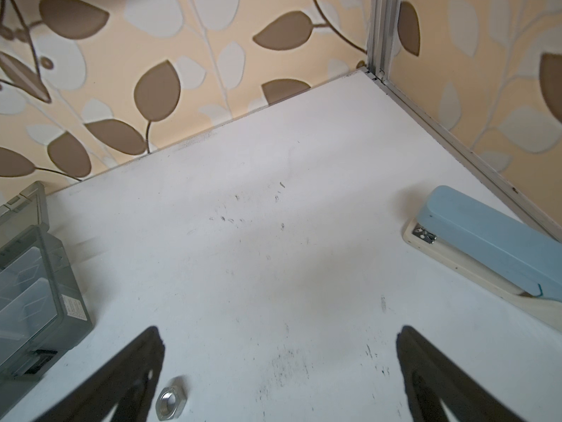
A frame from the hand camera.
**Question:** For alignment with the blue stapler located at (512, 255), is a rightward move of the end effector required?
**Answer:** yes

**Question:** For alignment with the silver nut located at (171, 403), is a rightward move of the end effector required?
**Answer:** no

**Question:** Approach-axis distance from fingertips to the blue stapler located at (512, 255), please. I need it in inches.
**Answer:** 3.6 inches

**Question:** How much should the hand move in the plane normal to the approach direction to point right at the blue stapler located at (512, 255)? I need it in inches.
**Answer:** right 7.3 inches, down 1.2 inches

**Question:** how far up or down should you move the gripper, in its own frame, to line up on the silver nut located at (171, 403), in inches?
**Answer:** down 7.1 inches

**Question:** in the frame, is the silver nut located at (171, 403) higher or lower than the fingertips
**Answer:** lower

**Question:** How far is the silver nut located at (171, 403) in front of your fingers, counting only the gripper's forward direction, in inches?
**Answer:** 2.5 inches

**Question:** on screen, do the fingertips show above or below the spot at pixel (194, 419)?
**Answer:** above

